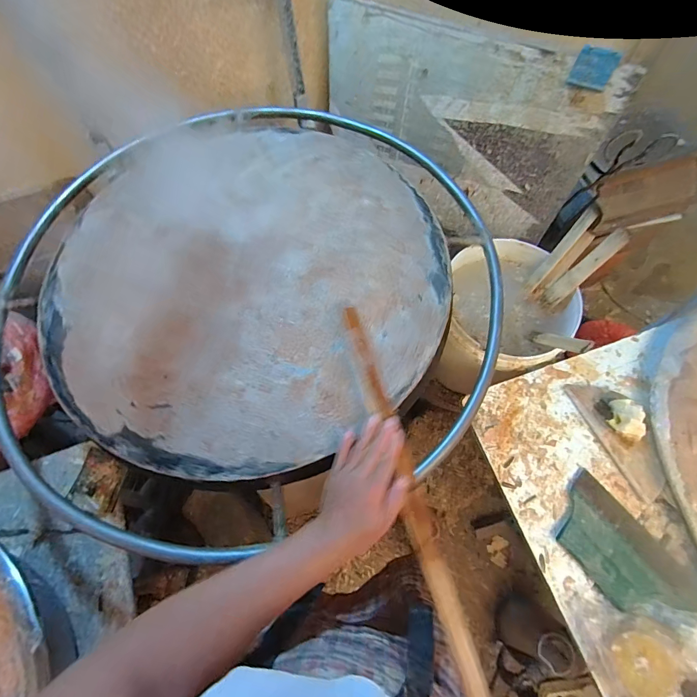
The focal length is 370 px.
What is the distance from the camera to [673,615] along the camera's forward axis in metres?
0.541

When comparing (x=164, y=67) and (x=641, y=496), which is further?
(x=164, y=67)

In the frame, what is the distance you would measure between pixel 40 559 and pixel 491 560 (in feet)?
3.796

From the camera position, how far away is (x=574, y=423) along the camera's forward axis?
67.4 cm

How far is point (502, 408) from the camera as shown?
68.2 cm

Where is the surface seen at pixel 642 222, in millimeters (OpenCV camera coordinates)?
(867, -371, 1090)

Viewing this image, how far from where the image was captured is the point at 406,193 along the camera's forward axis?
649 mm

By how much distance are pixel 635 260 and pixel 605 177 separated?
1.075 metres

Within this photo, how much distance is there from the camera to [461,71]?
0.744 m

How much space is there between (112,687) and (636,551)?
696 mm

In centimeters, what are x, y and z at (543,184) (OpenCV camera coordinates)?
(44.0, -37.0, 83.6)

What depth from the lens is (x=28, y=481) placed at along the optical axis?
50.4 cm

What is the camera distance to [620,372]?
27.94 inches

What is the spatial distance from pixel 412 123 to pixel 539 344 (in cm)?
57.7

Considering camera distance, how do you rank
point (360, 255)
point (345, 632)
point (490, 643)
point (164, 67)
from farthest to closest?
point (490, 643) → point (164, 67) → point (360, 255) → point (345, 632)

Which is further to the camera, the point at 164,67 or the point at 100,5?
the point at 164,67

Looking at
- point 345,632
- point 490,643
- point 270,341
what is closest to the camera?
point 345,632

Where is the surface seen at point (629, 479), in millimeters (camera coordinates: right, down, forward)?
(473, 221, 624)

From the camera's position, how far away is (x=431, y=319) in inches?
21.68

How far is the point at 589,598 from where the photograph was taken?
564 mm

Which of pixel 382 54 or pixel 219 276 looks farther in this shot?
pixel 382 54

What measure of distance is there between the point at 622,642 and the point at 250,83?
3.997 feet

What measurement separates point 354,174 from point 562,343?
1.654ft
